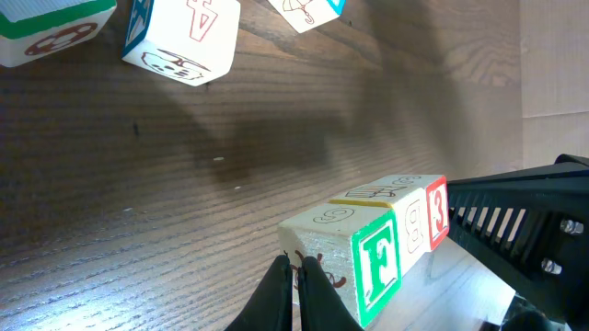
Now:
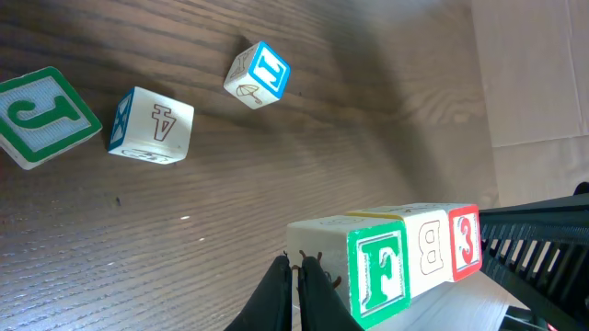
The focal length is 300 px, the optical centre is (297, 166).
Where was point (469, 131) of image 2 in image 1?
[505, 97]
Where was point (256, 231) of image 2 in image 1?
[297, 183]
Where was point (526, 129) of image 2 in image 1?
[564, 99]
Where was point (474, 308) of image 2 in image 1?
[491, 281]
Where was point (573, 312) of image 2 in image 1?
moved
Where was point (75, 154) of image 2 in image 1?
[78, 55]
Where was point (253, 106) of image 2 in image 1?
[300, 28]
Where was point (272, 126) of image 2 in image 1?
[319, 58]
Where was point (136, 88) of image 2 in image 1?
out of view
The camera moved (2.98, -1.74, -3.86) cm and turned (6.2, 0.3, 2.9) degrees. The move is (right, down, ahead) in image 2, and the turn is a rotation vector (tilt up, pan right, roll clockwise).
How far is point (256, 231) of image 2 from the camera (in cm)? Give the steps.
In image 1: (297, 183)
Lens distortion: small
Without the rotation = (297, 183) rotated by (-6.2, -0.3, -2.9) degrees = (297, 216)
Disparity in x = 297 - 256 = 41 px
Pixels from centre = 297 - 297 = 0 px
Depth = (focal length * move right - pixels from centre * move ahead) / disparity = (300 * 2.98 - 0 * (-3.86)) / 41 = (894 - 0) / 41 = 894 / 41 = 21.8 cm
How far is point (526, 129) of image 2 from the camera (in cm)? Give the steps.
In image 1: (564, 99)
Lens distortion: small
Without the rotation = (564, 99) rotated by (-6.2, -0.3, -2.9) degrees = (553, 120)
Disparity in x = 553 - 526 = 27 px
Pixels from centre = 553 - 297 = 256 px
Depth = (focal length * move right - pixels from centre * move ahead) / disparity = (300 * 2.98 - 256 * (-3.86)) / 27 = (894 - (-988.16)) / 27 = 1882.16 / 27 = 69.7 cm
